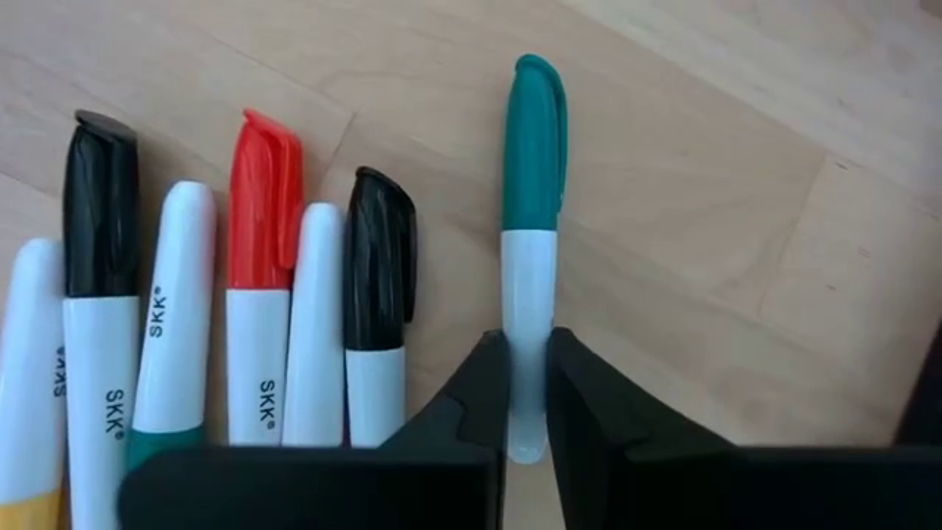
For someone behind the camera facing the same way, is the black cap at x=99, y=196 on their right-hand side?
no
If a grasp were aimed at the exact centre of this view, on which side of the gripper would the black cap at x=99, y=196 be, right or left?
left
